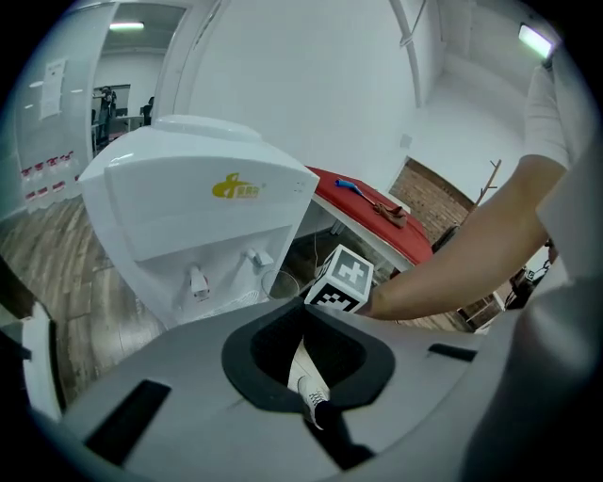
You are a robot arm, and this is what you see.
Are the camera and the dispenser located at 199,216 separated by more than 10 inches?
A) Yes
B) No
B)
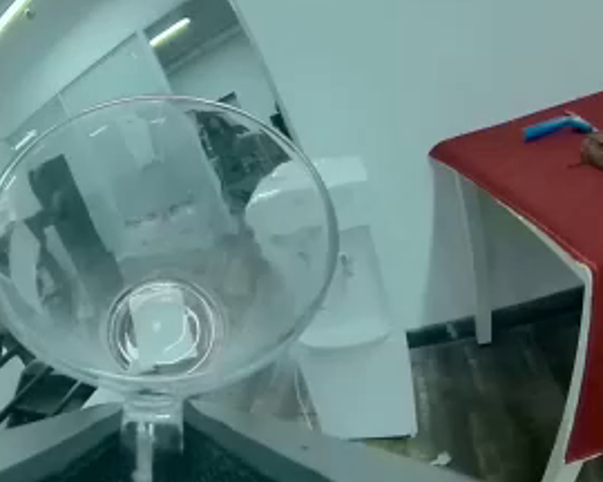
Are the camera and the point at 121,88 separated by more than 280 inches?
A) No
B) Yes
A)
